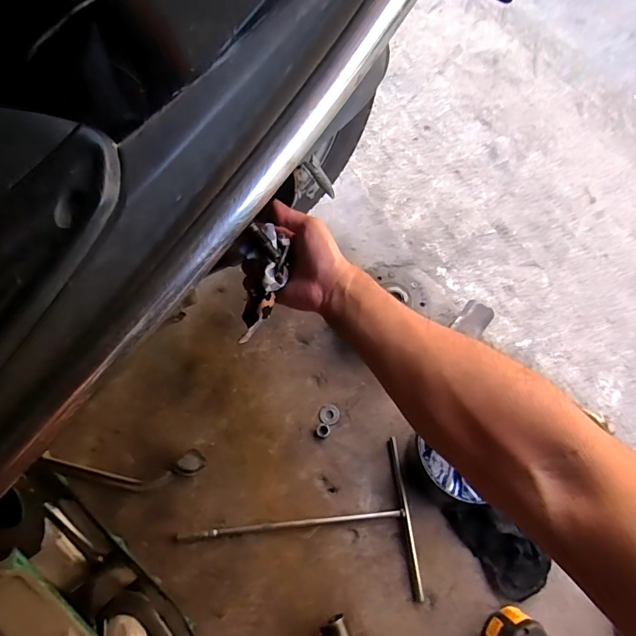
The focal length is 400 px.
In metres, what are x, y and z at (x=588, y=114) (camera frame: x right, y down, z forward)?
(0.717, -0.540, 1.074)

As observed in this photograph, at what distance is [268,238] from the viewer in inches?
16.80

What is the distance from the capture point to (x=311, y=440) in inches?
22.72

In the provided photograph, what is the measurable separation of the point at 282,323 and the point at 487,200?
0.49m

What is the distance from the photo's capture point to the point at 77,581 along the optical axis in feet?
1.40

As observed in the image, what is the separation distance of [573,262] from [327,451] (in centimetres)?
58.4

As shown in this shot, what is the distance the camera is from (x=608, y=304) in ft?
2.40

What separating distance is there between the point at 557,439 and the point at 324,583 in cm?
39.2

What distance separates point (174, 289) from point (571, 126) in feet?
3.87

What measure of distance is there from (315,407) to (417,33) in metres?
1.05

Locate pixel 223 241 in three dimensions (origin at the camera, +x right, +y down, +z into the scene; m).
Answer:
(-0.042, -0.034, 0.178)

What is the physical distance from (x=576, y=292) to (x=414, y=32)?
0.82m

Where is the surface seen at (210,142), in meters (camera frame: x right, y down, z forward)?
(-0.044, -0.072, 0.166)

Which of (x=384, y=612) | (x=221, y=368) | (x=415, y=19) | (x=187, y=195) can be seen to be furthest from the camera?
(x=415, y=19)

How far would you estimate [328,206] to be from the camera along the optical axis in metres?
0.75

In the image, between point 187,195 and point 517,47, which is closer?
point 187,195

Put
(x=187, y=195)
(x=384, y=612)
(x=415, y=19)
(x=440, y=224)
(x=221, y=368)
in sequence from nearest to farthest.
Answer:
(x=187, y=195)
(x=384, y=612)
(x=221, y=368)
(x=440, y=224)
(x=415, y=19)

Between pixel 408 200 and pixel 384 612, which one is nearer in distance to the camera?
pixel 384 612

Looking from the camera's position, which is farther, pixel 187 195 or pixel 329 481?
pixel 329 481

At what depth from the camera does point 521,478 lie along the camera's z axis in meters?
0.26

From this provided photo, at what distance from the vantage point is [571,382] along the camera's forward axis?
0.65m

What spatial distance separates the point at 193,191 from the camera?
0.18 metres

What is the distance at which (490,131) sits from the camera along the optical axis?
0.93 metres
